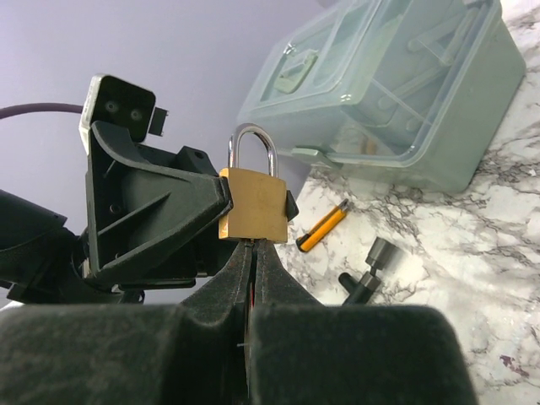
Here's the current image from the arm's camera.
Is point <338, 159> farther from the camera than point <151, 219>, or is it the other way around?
point <338, 159>
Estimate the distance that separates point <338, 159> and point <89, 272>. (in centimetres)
approx. 37.7 cm
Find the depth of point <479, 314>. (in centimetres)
approx. 33.8 cm
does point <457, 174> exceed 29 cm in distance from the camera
yes
